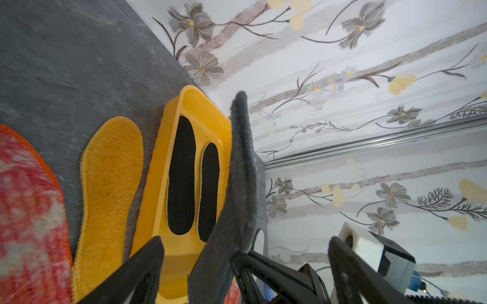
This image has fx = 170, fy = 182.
> Distance the end effector must still advance to draw level with the black insole near (x=181, y=168)?
232 mm.
> Relative to where the hand is now, is the black insole near (x=181, y=168) left or right?
Left.
